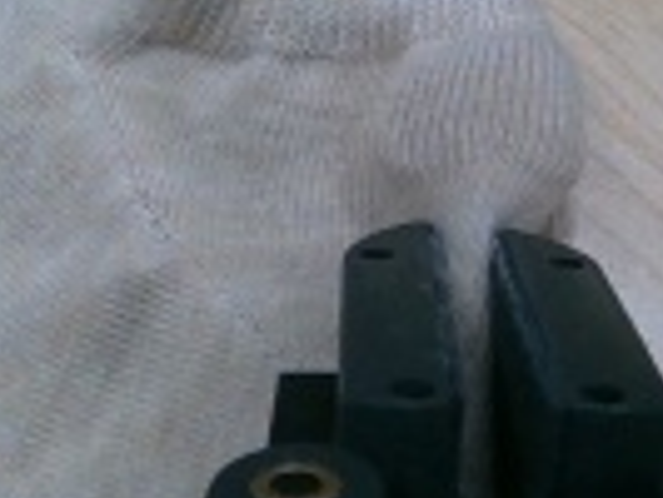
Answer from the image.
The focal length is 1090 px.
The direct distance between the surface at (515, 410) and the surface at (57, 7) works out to 2.8 inches.
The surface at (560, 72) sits 4.8 inches from the camera.
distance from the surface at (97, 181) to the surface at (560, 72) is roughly 2.0 inches
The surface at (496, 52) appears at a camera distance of 4.5 inches.
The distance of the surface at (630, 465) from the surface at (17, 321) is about 2.2 inches.
